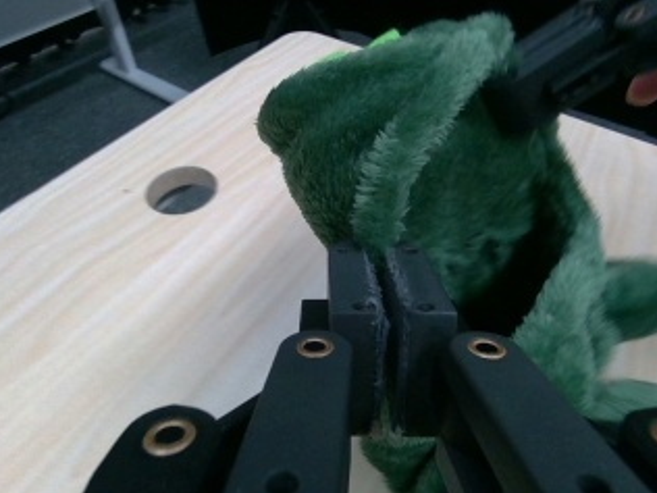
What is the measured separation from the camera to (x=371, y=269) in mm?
96

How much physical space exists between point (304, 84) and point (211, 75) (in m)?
1.72

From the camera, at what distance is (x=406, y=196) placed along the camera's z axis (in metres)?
0.10

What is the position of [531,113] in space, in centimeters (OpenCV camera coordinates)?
(6.8, -4.5, 15.1)

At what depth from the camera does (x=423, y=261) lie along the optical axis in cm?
9.7

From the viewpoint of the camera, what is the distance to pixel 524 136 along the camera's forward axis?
0.514 feet

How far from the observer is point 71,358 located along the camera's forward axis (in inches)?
9.40

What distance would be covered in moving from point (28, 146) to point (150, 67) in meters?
0.55

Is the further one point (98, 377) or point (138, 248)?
point (138, 248)

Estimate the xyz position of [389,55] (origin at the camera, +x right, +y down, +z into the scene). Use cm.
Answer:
(1.5, -4.7, 11.0)

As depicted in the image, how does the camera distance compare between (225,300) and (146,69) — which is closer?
(225,300)

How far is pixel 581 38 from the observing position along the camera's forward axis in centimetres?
13.9

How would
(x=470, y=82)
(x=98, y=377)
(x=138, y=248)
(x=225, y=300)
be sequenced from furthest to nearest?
(x=138, y=248)
(x=225, y=300)
(x=98, y=377)
(x=470, y=82)

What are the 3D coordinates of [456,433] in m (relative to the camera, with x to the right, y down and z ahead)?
(0.021, 0.030, 0.073)

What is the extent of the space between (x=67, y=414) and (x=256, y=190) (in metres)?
0.18

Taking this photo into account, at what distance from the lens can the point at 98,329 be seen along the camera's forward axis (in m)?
0.25

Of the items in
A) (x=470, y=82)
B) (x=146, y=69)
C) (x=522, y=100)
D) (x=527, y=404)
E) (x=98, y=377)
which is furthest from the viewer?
(x=146, y=69)

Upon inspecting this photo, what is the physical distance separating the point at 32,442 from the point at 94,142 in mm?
1417

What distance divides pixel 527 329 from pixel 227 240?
0.21 meters

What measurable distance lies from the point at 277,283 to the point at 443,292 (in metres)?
0.19

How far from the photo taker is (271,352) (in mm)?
241

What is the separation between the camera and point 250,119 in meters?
0.37

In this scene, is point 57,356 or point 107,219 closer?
point 57,356
